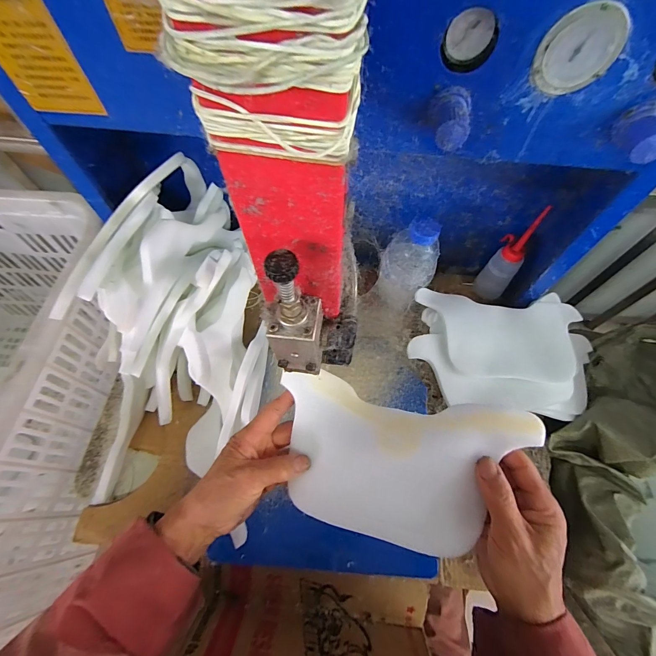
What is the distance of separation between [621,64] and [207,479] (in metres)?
0.486

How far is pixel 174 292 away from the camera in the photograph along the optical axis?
44.9 centimetres

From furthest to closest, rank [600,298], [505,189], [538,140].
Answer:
[600,298]
[505,189]
[538,140]

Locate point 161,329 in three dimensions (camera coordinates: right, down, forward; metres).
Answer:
(-0.226, 0.002, 0.453)

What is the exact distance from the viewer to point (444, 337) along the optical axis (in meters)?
0.476

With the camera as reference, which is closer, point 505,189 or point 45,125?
point 45,125

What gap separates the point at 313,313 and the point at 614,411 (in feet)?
1.668

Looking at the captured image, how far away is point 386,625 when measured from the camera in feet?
1.483

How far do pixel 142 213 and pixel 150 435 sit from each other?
321mm

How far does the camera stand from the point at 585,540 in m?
0.462

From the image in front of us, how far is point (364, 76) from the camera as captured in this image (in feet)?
0.946

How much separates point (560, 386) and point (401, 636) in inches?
15.64

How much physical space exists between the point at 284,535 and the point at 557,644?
309mm

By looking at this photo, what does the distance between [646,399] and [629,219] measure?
307 millimetres

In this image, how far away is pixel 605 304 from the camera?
763mm

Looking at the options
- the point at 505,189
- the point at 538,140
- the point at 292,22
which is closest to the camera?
the point at 292,22

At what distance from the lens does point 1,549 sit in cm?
42.8

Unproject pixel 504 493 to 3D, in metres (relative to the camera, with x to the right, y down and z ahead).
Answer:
(0.149, 0.140, 0.282)

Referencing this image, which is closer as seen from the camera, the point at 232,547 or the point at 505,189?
the point at 232,547

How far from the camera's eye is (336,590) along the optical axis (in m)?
0.458

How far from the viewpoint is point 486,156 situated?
1.092ft

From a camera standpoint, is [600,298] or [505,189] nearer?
[505,189]

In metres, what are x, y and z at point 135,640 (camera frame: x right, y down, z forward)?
(-0.151, 0.246, 0.263)
